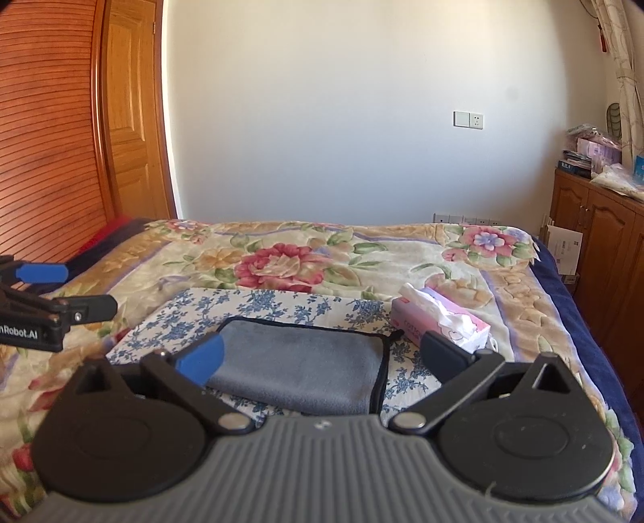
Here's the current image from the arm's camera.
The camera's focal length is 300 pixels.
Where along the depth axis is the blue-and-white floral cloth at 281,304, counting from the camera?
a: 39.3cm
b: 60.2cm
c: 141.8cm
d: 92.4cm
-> b
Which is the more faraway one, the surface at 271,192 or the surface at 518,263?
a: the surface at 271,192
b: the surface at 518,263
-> a
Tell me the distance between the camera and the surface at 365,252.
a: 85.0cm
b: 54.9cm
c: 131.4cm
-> a
